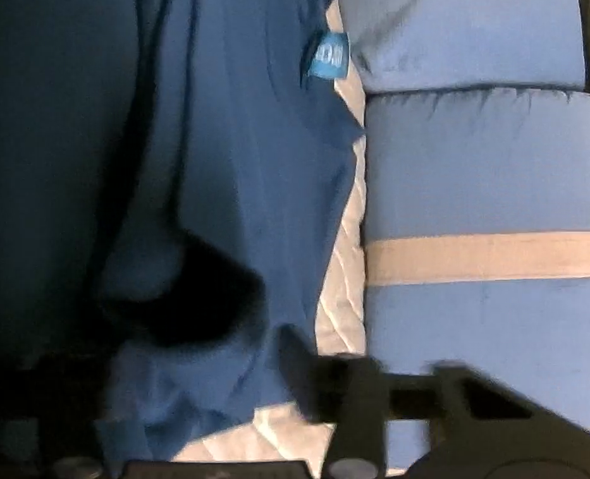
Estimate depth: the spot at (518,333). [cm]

41.5 centimeters.

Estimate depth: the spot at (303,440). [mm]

341 millimeters.

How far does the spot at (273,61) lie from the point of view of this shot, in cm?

31.2 centimeters.

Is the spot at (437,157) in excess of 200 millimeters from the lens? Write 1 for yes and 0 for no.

1

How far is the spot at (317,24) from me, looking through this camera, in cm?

38.2 centimeters.

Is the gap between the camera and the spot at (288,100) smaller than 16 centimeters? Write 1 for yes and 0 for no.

0

